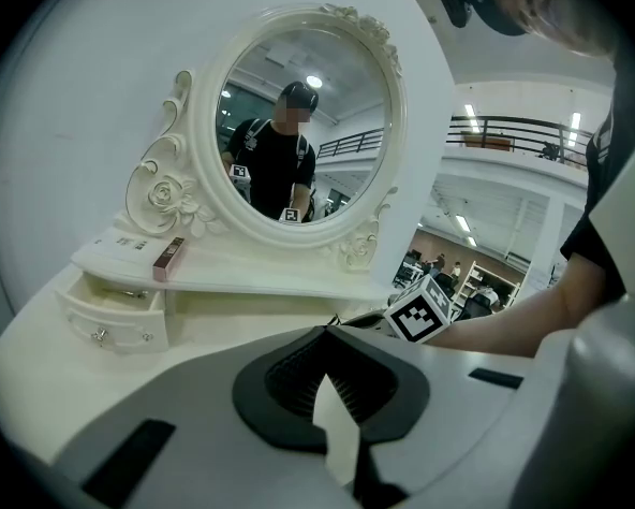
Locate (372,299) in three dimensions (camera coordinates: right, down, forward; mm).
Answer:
(157, 128, 442)

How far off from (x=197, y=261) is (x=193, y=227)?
0.072 meters

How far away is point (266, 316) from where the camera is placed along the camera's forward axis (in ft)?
1.115

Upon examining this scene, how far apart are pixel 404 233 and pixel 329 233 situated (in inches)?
16.21

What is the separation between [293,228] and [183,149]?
0.277 meters

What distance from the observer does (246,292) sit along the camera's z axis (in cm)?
26.2

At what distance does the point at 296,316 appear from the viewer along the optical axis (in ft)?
1.248

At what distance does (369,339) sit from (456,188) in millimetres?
3738

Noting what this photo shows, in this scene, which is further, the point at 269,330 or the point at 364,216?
the point at 364,216

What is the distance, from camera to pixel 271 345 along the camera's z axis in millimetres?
83

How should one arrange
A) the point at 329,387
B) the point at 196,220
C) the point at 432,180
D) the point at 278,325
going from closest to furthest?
the point at 329,387
the point at 196,220
the point at 278,325
the point at 432,180

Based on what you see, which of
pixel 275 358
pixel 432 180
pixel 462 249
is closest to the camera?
pixel 275 358

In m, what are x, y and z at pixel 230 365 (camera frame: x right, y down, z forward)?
(-0.041, 0.052, 0.062)

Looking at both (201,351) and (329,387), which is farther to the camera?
(329,387)

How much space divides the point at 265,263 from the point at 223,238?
0.363 ft

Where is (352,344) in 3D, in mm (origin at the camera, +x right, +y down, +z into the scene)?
(19, 50, 82)

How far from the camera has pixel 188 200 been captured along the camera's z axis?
0.828 ft

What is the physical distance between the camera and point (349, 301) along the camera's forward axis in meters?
0.421

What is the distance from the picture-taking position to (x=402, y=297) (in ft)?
0.690

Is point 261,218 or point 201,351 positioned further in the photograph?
point 261,218

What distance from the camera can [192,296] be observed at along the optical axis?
286mm

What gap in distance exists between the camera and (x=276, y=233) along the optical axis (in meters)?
0.358

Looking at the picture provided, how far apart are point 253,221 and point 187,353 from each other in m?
0.265
